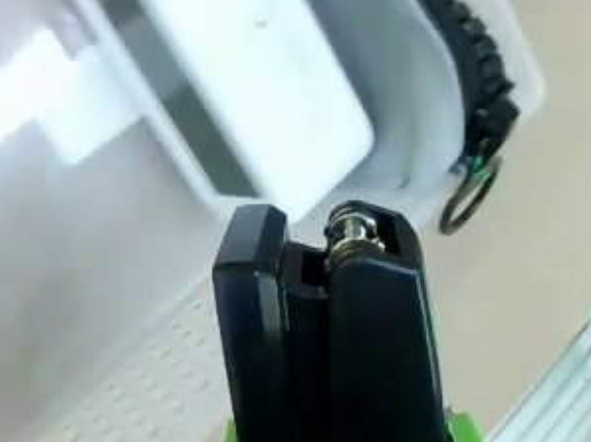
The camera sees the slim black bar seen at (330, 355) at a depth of 110 mm.
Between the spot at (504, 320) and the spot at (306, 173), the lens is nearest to the spot at (306, 173).
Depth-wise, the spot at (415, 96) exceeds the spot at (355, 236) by 131 mm.
